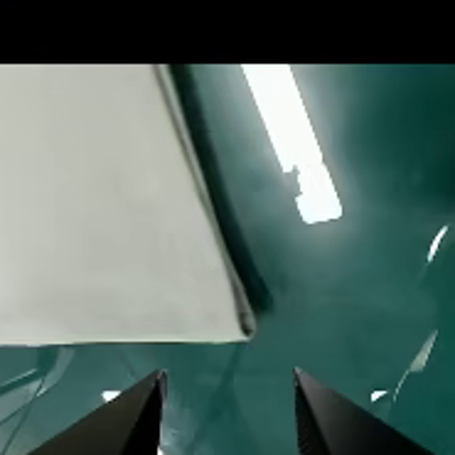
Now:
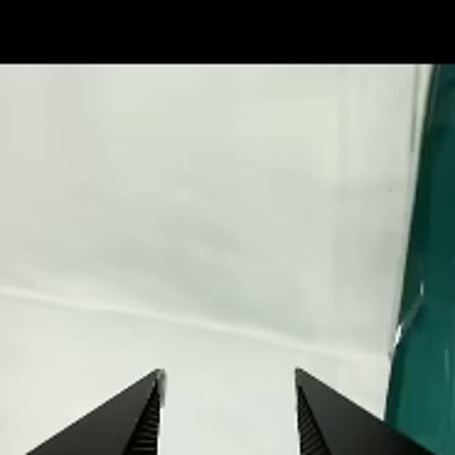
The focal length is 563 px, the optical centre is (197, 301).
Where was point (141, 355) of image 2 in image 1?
out of view
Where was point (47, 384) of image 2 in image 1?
out of view
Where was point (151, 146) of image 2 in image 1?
out of view
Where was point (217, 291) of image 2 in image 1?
out of view
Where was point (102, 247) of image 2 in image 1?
out of view
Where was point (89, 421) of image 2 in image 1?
on the gripper
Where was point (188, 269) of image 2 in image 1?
out of view
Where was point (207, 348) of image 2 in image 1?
out of view
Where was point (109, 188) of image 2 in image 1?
out of view
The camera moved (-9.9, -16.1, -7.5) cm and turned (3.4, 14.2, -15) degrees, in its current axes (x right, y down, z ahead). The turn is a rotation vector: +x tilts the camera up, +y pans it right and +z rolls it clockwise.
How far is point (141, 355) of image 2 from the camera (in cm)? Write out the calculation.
Match in image 1: out of view, so can't triangulate
Depth by eye ≈ 27.3 cm
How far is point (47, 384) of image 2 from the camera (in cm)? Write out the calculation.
Match in image 1: out of view, so can't triangulate
Depth by eye ≈ 30.3 cm
